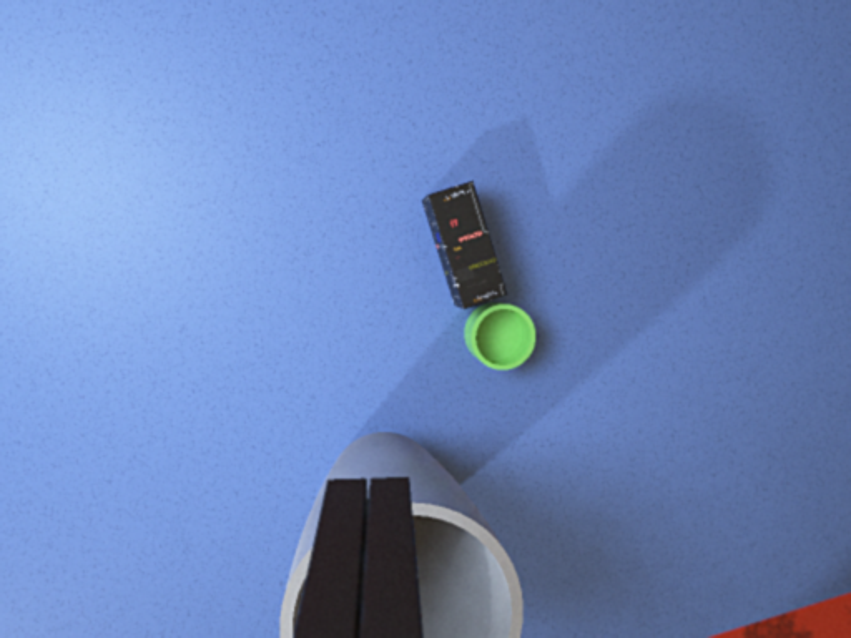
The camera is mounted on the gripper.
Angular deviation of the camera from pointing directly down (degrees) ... 9
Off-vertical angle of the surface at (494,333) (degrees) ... 90
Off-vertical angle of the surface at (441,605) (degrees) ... 5
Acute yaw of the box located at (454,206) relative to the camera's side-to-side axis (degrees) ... 72
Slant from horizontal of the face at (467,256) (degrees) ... 0
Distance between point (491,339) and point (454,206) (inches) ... 3
